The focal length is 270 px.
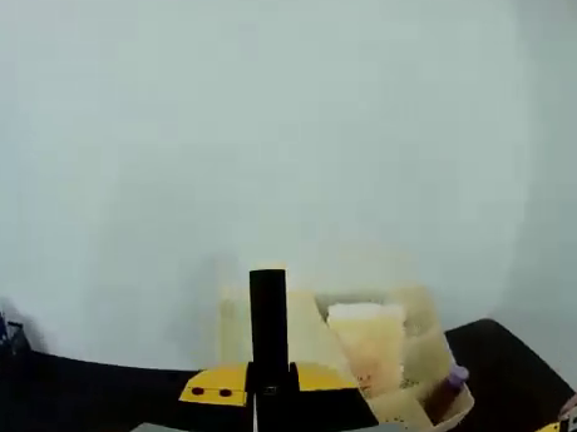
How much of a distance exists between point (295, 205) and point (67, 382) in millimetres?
459

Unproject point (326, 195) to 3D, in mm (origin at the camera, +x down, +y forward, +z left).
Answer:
(-26, 332, -48)

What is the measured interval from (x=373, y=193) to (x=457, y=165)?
18.0 centimetres

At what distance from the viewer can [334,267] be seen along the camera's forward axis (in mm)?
365

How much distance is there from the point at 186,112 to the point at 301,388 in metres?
0.284

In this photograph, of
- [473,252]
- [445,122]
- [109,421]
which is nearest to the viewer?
[109,421]

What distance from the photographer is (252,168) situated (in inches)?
11.85

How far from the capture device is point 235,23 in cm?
24.8

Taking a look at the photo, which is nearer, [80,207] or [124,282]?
[80,207]

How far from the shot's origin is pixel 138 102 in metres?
0.247

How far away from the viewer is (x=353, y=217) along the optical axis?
35.0 centimetres

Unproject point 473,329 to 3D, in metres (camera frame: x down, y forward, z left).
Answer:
(0.266, 0.502, -0.475)

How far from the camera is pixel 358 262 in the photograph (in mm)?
373

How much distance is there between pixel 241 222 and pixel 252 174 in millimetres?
59

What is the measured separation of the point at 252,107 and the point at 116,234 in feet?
0.740

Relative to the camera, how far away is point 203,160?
11.22 inches

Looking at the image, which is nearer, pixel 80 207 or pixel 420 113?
pixel 80 207

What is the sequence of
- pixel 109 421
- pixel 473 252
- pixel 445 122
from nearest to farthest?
pixel 109 421 → pixel 445 122 → pixel 473 252

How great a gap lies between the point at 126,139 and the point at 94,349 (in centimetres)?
34.1

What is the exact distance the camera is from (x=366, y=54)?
0.294m

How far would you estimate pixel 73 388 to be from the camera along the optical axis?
0.243 metres

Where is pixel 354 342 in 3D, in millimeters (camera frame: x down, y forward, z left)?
(159, 305, -88)
